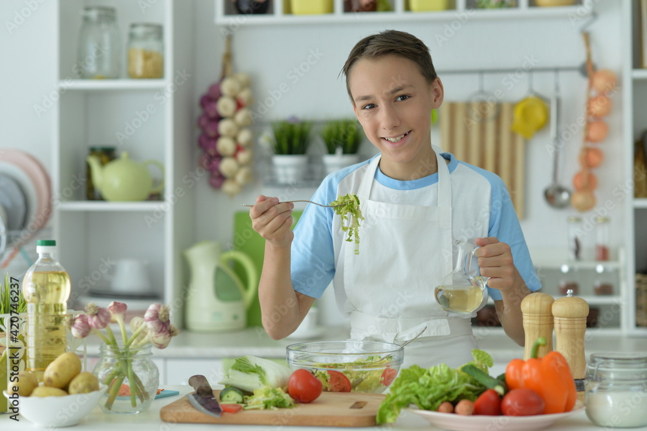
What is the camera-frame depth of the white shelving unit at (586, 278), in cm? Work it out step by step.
Opposite edges: (539, 277), (634, 277)
Physical span parallel to the image plane ≈ 27.4 cm
Span in the image = 634 - 539 = 95 px
Focal length ≈ 1460 px
Depth = focal length · physical span / span in the image = 1460 · 27.4 / 95 = 421.1 cm
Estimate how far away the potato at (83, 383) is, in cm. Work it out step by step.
Opposite edges: (68, 386), (99, 386)
Physical span parallel to the image plane ≈ 5.0 cm
Span in the image = 99 - 68 = 31 px
Depth = focal length · physical span / span in the image = 1460 · 5.0 / 31 = 235.5 cm
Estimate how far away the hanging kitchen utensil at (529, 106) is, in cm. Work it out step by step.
Opposite edges: (532, 76), (510, 127)
Physical span parallel to the image plane ≈ 16.2 cm
Span in the image = √((532 - 510)² + (127 - 76)²) = 56 px
Depth = focal length · physical span / span in the image = 1460 · 16.2 / 56 = 422.4 cm
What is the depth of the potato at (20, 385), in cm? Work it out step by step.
Opposite edges: (8, 384), (38, 383)
Physical span parallel to the image plane ≈ 4.9 cm
Span in the image = √((38 - 8)² + (384 - 383)²) = 30 px
Depth = focal length · physical span / span in the image = 1460 · 4.9 / 30 = 238.5 cm
